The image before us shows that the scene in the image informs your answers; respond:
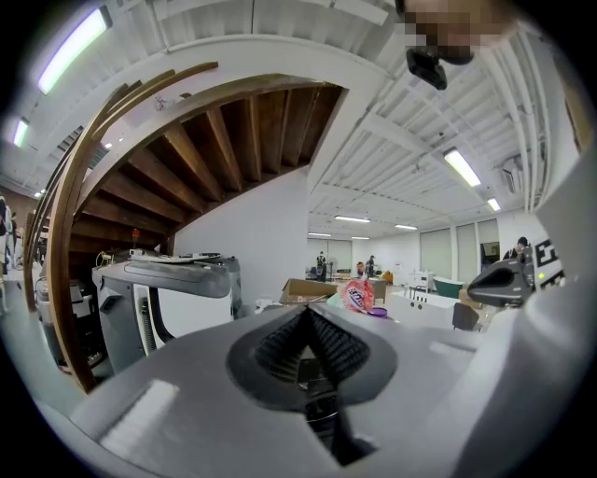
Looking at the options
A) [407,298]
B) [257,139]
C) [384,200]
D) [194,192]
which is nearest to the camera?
[257,139]

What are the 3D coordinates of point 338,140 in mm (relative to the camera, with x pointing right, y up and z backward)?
(390, 1013, -1278)

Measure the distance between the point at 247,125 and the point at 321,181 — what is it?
4.959 feet

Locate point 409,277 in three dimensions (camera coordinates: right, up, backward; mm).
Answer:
(4346, -1627, -4665)

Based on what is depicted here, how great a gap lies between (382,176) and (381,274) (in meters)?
4.794

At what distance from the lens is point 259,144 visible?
3.919 feet

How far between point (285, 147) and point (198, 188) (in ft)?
3.503

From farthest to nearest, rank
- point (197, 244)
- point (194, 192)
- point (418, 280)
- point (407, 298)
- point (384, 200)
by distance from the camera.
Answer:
point (418, 280) > point (384, 200) > point (407, 298) > point (197, 244) > point (194, 192)

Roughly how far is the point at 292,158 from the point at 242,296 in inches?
72.12

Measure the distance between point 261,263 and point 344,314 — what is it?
1.680 meters

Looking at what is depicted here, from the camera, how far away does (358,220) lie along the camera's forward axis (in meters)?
4.037

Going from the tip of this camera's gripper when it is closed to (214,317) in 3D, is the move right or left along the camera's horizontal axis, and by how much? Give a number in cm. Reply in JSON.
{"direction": "left", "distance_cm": 37.5}

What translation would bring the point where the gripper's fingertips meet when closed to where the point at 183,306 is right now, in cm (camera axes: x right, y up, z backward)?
(-45.3, -21.1, -29.7)

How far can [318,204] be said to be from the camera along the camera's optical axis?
3.754m

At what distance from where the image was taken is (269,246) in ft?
5.619

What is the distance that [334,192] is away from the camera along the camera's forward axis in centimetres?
280.1

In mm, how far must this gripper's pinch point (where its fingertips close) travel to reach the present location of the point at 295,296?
1284

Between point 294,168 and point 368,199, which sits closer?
point 294,168

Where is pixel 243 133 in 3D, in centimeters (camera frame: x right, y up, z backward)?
(-45.5, 82.5, -92.9)

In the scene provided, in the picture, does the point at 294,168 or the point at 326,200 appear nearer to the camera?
the point at 294,168

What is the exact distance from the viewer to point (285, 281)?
1.723 metres

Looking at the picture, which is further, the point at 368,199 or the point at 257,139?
the point at 368,199

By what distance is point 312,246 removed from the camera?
6.226 metres

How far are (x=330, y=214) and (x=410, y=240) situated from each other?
3724 mm

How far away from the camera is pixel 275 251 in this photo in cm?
173.1

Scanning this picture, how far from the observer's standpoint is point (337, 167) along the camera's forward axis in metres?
2.105

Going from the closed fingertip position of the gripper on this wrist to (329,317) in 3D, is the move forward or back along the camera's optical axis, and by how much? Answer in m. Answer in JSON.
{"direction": "back", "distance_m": 0.023}
